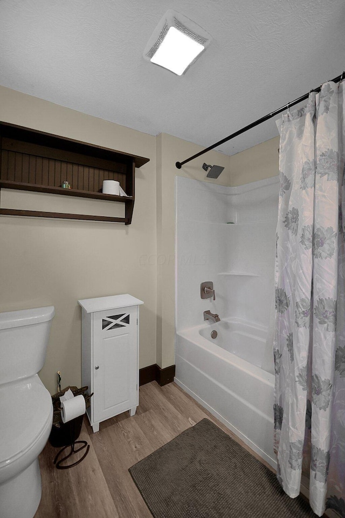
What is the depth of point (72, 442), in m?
1.523
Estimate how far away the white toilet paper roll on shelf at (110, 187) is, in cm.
186.5
